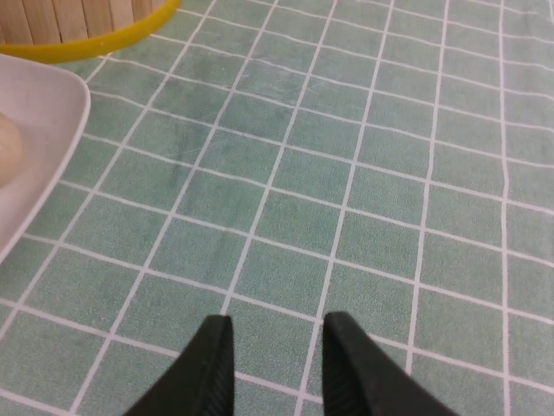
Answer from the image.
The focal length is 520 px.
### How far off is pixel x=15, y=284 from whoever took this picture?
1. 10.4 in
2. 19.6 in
1.

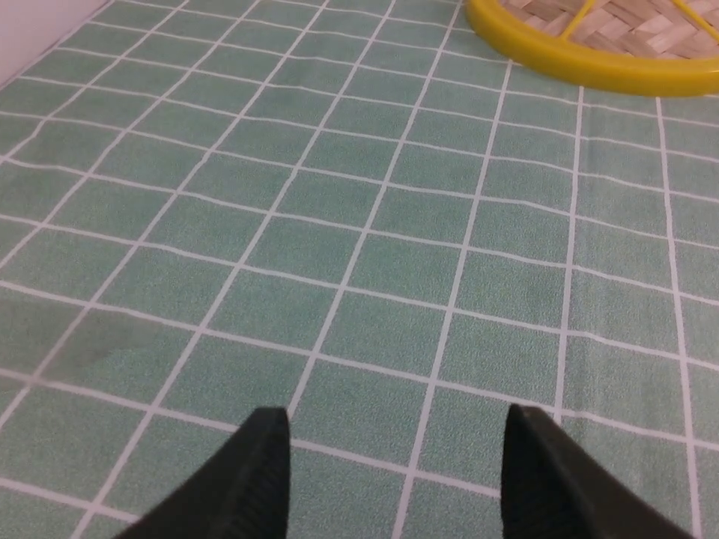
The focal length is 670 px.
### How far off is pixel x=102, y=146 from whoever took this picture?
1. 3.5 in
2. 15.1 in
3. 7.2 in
2.

